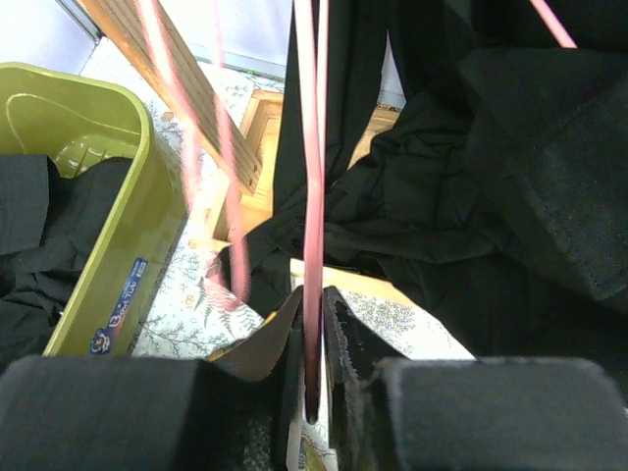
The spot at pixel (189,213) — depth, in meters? 0.55 m
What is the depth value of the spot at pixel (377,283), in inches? 17 in
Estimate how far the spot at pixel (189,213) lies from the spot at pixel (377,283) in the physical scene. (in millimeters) 291 mm
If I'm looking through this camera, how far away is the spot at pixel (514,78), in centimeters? 19 cm
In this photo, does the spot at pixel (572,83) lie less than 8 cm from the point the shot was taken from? nope
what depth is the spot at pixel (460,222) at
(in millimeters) 464 mm
